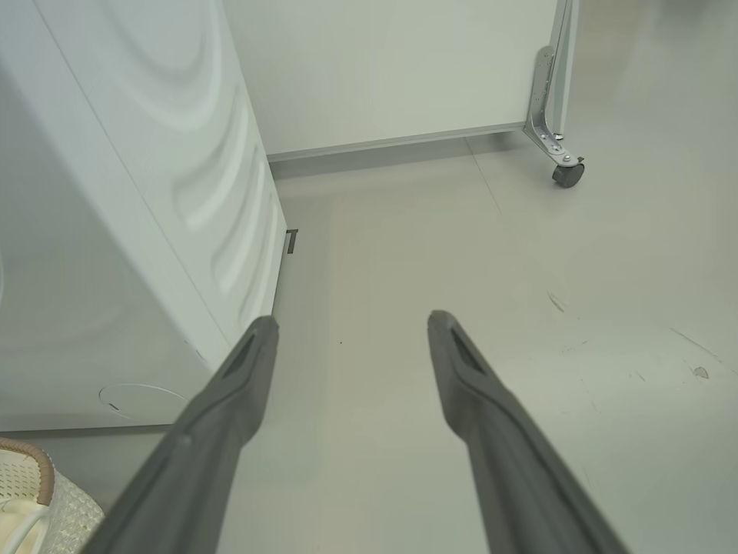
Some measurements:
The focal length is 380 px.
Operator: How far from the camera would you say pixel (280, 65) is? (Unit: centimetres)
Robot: approximately 77.2 cm
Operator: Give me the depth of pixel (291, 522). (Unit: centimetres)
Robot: approximately 41.9 cm
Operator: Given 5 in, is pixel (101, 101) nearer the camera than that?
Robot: no
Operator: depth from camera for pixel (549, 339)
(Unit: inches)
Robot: approximately 22.1 in
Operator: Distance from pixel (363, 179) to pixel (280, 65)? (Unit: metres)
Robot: approximately 0.305 m
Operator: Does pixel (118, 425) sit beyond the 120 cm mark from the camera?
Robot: no
